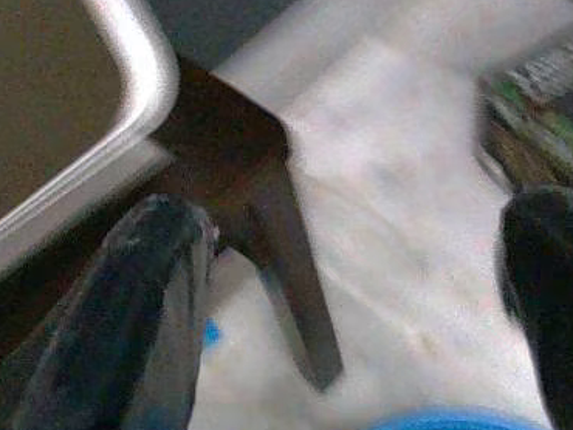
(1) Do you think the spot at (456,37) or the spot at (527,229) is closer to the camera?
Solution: The spot at (527,229)
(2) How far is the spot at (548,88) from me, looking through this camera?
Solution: 71.2 cm
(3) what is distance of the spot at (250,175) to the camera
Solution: 37.1 cm
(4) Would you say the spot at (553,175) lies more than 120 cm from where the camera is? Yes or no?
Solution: No
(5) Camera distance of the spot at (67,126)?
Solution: 25.9 cm
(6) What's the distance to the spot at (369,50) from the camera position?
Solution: 98.2 cm
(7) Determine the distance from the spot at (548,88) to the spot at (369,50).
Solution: 34.1 cm
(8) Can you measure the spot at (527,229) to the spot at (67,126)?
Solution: 21.4 cm
